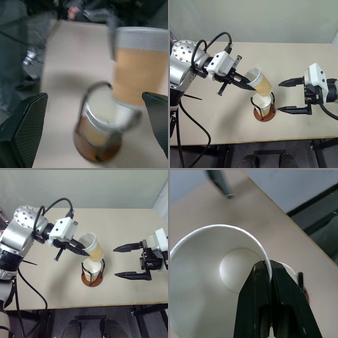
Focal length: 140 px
### What distance is there between the spot at pixel (230, 252) and the paper cup at (205, 278) (centimetres)? A rough figure will do. Return JSON.
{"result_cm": 3}

### How much depth separates the spot at pixel (278, 270) from the spot at pixel (320, 255) (centimetres)? A rough figure will do. Return JSON.
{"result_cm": 22}

### From this vantage point, how far off is the paper cup at (205, 278) (centimetres)? A rough figure will do. Return JSON.
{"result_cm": 12}

### Estimate depth: the spot at pixel (255, 185). (Unit: centimetres) A rough figure will do. Return JSON.
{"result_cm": 46}

